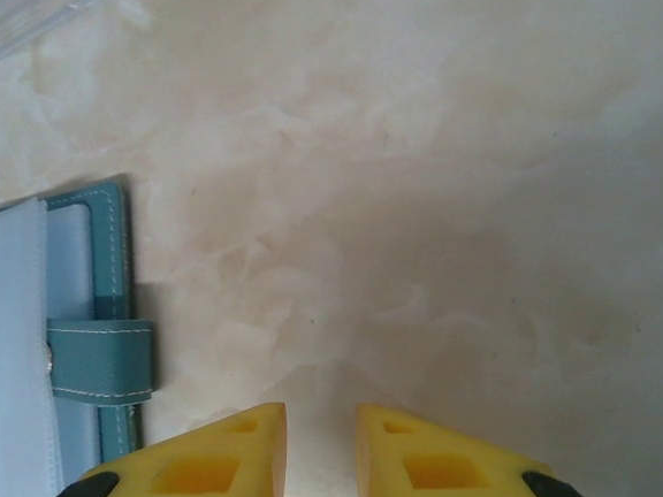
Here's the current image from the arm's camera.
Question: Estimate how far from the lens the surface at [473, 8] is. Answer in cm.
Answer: ~9.4 cm.

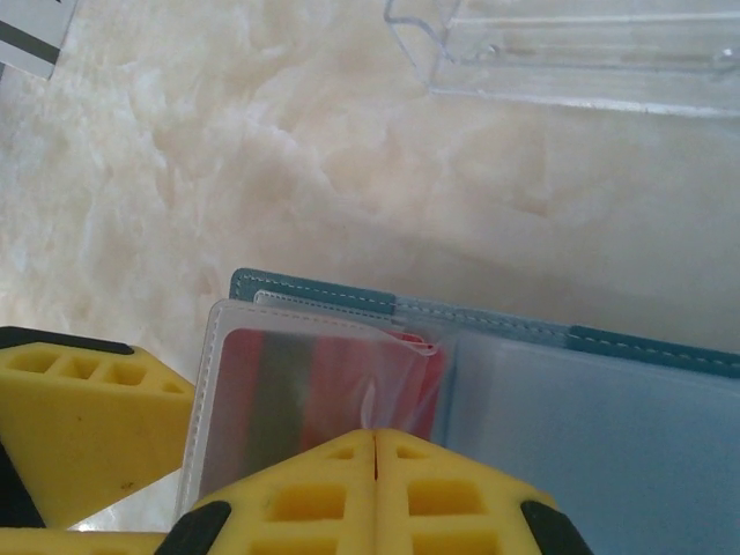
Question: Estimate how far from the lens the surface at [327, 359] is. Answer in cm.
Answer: ~10.1 cm.

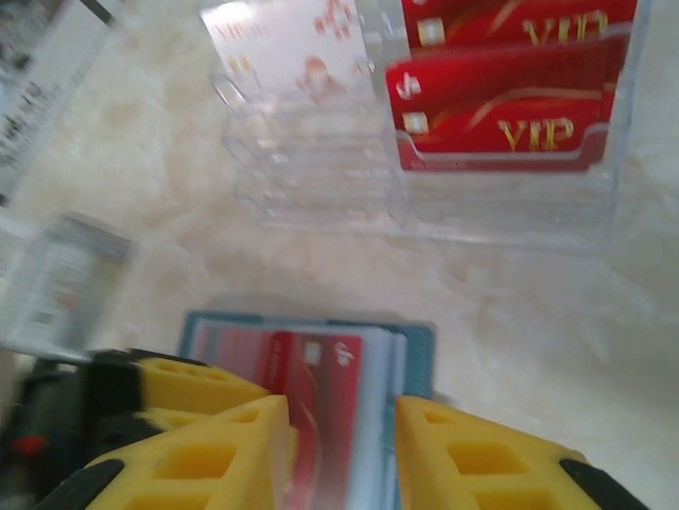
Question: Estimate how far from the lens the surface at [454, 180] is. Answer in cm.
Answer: ~23.1 cm.

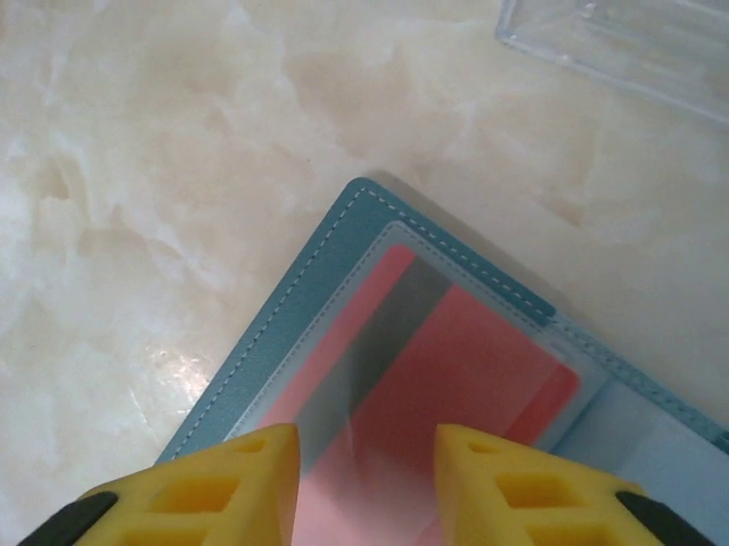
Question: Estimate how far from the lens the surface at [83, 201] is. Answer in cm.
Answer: ~13.2 cm.

